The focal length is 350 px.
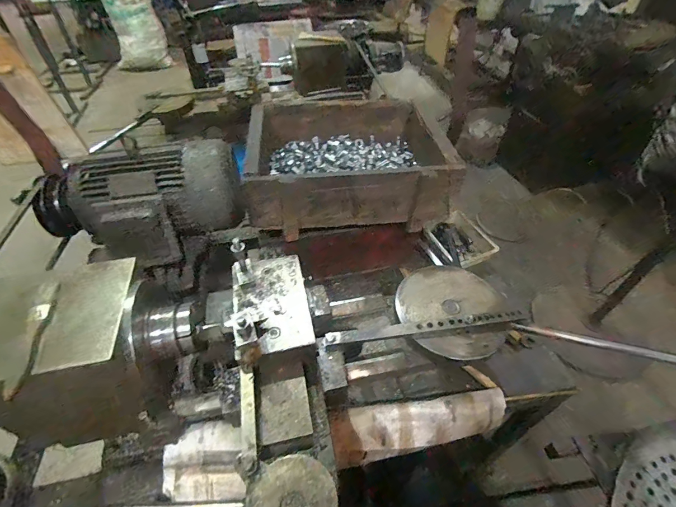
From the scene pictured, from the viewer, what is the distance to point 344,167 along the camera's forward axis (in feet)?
2.417

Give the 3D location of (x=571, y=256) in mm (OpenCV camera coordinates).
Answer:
(1263, 17, 1894)

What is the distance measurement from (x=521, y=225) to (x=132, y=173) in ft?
6.639

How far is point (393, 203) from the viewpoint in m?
0.671

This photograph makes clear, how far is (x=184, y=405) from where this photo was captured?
1.758 feet

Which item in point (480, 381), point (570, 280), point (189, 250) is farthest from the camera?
point (570, 280)

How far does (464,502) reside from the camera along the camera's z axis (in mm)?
803

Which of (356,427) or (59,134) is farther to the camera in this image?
(59,134)

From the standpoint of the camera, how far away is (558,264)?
191.4 cm

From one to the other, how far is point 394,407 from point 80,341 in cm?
47.0

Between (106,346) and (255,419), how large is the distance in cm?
19.9

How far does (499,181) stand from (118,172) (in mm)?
2079

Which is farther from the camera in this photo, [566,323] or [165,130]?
[566,323]

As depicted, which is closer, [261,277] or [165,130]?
[261,277]

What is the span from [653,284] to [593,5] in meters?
1.329

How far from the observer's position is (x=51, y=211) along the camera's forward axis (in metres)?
0.699

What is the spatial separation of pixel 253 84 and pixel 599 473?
57.00 inches

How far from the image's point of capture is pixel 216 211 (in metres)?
0.718

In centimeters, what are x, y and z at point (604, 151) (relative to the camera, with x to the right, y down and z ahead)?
(114.9, -44.1, 151.3)

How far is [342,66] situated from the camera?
1.275 m

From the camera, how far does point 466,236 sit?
939mm

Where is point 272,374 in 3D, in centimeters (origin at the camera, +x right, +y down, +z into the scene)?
(-9.6, 17.7, 51.3)

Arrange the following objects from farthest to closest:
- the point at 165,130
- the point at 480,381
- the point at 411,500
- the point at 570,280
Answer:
the point at 570,280 > the point at 165,130 > the point at 411,500 > the point at 480,381
